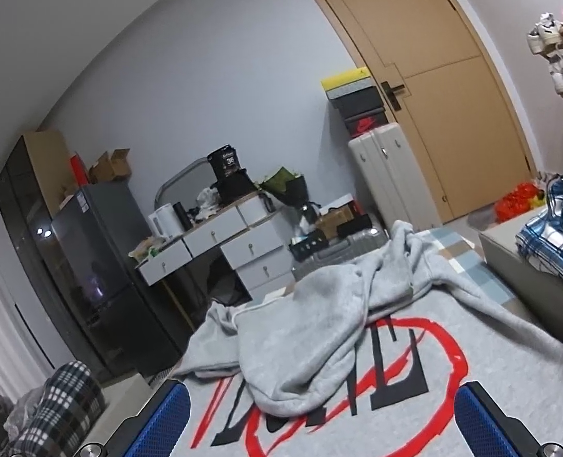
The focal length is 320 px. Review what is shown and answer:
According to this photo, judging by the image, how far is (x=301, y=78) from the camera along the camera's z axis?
1813 millimetres

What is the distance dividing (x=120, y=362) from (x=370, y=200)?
2.13 m

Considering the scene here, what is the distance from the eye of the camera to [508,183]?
1.69 m

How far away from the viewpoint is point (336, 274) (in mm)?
422

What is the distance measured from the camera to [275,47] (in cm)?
179.5

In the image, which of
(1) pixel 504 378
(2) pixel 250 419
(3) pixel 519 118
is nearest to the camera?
(1) pixel 504 378

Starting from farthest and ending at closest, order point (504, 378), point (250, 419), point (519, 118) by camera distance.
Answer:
1. point (519, 118)
2. point (250, 419)
3. point (504, 378)

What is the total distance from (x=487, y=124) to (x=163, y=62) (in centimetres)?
217.6

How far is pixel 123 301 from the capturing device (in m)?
1.83

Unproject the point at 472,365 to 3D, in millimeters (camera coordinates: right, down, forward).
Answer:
(170, 118, 228)

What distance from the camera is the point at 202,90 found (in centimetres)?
192.5

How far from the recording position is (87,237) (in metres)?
1.77

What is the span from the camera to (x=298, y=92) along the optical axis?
183.6 centimetres

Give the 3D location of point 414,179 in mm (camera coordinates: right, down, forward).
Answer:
(613, -252, 1404)

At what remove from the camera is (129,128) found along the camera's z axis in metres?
2.06

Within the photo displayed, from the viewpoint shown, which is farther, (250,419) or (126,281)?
(126,281)

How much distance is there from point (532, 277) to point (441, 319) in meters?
0.12

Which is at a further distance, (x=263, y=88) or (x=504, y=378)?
(x=263, y=88)

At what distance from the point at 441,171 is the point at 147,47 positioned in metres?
2.20

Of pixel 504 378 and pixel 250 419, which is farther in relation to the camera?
pixel 250 419

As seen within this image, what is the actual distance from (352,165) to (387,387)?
1728 mm

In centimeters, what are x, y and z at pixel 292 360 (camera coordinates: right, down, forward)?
(1.0, 15.6, 35.3)
